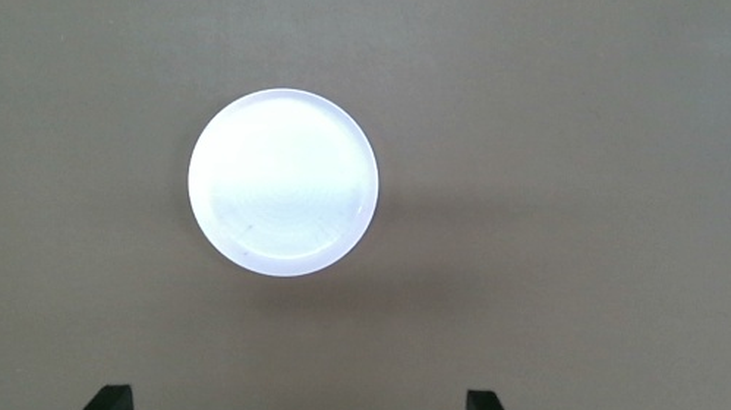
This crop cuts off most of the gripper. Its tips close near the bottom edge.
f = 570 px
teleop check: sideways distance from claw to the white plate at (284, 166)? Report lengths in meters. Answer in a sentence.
The TCP must translate sideways to align with the white plate at (284, 166), by 0.042 meters to the left.
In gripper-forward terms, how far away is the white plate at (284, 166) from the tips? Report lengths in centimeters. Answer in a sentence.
The forward offset of the white plate at (284, 166) from the gripper's fingertips along the gripper's axis is 40.7 centimeters.
